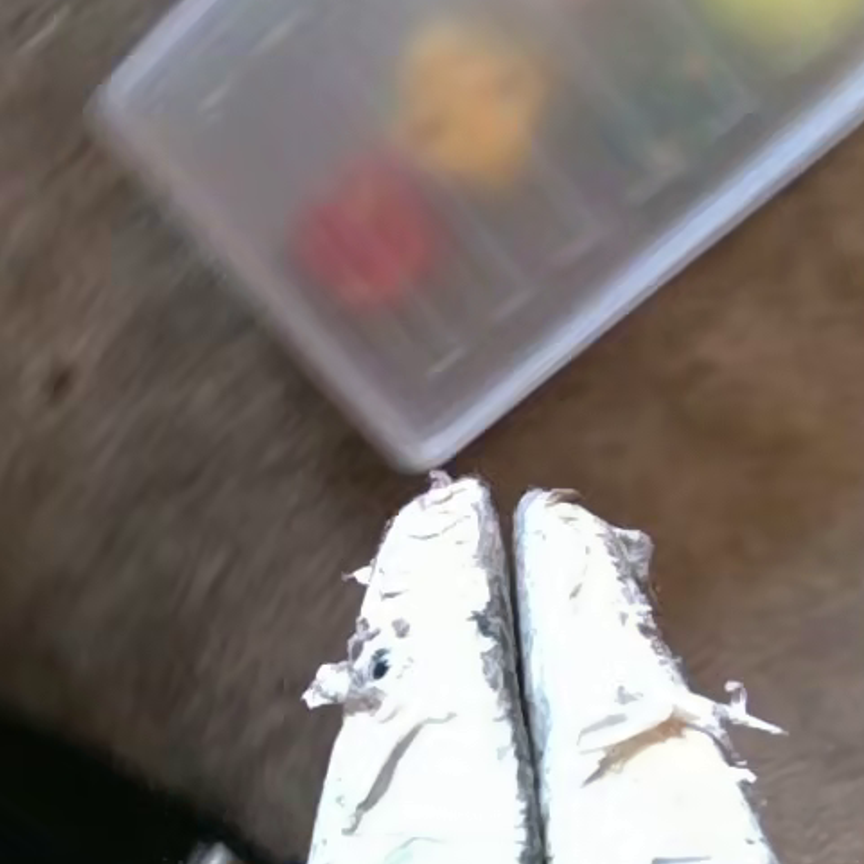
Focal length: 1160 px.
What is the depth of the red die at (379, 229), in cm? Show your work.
Physical span ≈ 5.2 cm
Edges: (324, 285), (421, 188)
Apparent span = √((421 - 324)² + (285 - 188)²) = 137 px
Distance = focal length × physical span / apparent span = 1160 × 5.2 / 137 = 44.0 cm
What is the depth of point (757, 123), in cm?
41.6
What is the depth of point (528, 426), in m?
0.52
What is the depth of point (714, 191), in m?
0.42
